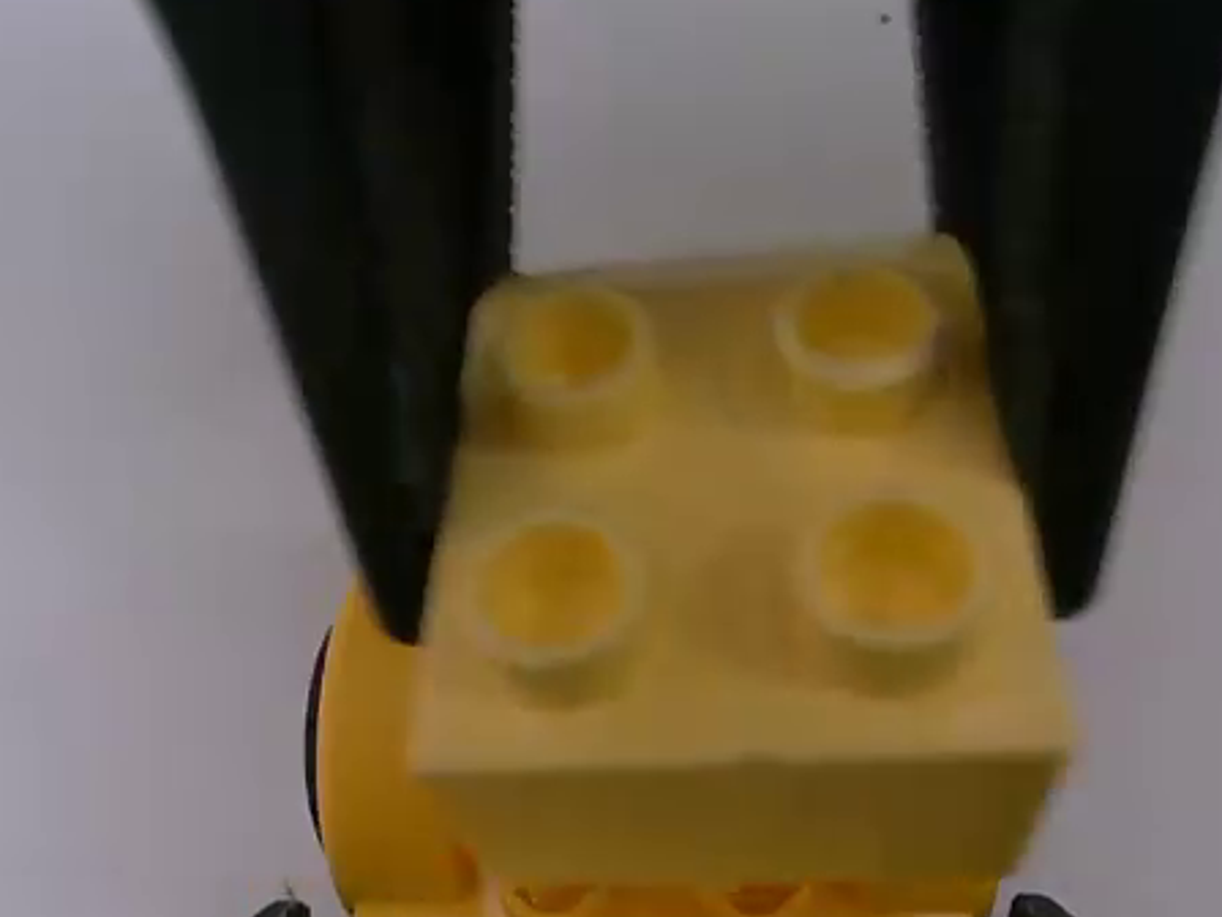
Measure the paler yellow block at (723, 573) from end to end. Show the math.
Real span ~ 3.8 cm
Edges: (694, 267), (754, 881)
Apparent span = sqrt((754 - 694)**2 + (881 - 267)**2) = 617 px
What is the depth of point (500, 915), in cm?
7.8
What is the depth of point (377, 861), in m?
0.082
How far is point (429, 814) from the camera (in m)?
0.081
